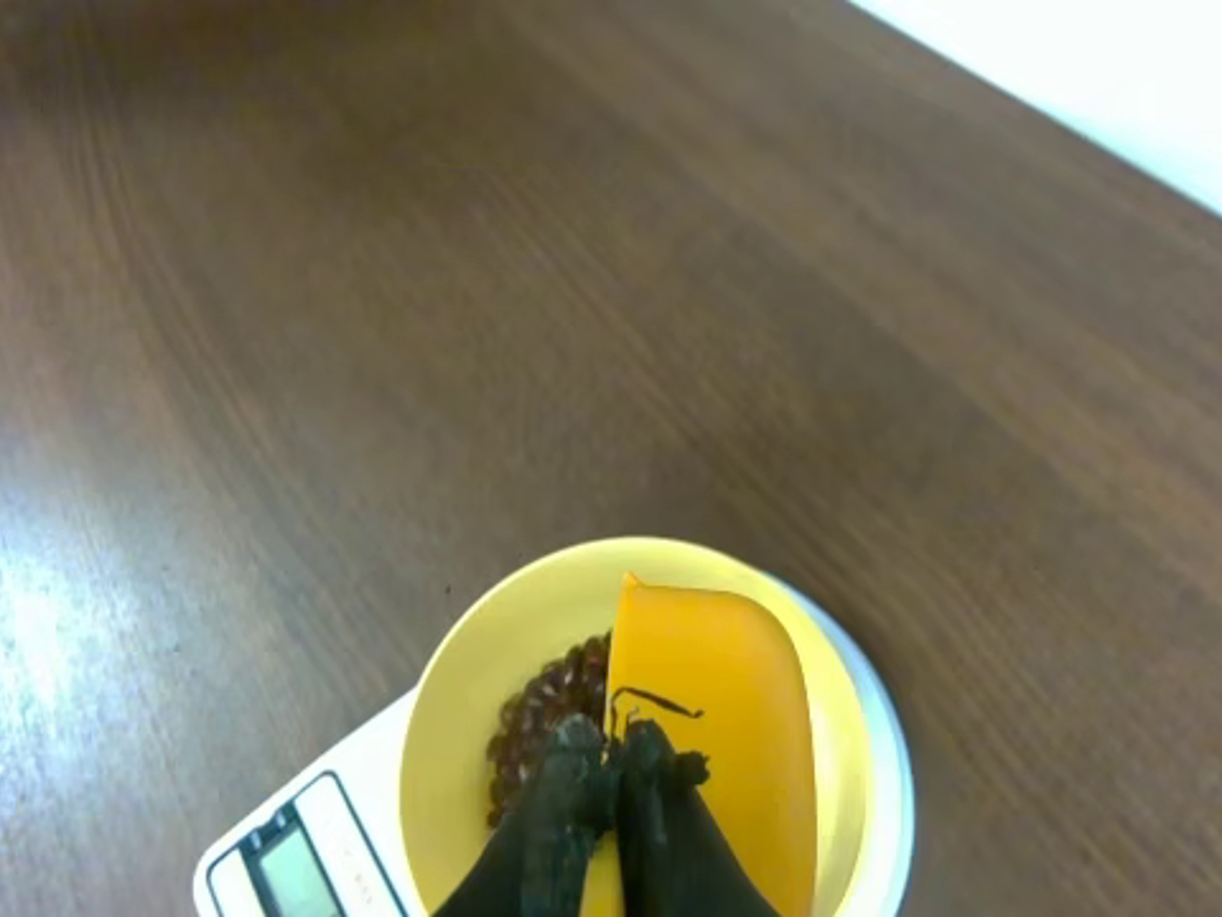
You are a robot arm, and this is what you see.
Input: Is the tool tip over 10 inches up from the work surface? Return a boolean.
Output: false
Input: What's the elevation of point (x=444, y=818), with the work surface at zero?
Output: around 2.6 inches
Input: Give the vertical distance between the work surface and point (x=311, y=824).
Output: around 0.8 inches
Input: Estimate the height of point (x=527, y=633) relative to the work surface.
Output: around 2.5 inches
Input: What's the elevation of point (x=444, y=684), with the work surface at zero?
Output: around 3.0 inches
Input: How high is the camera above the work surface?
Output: around 11.7 inches
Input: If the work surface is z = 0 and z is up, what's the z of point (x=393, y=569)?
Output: around 0.0 inches
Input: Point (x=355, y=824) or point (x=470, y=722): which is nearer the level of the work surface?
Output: point (x=355, y=824)
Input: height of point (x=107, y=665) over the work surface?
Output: around 0.0 inches
